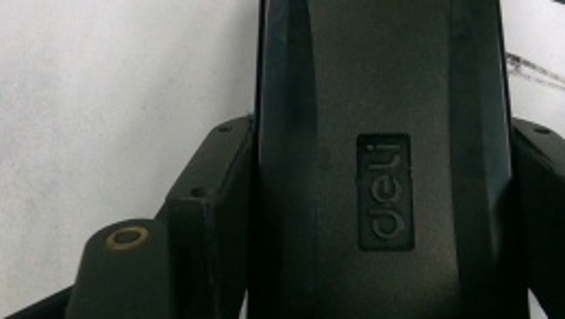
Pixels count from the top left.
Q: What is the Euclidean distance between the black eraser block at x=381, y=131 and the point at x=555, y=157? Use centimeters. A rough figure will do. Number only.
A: 3
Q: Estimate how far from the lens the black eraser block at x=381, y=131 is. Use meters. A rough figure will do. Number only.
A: 0.08
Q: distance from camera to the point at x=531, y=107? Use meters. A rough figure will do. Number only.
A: 0.11
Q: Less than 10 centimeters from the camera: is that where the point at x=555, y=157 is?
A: Yes.
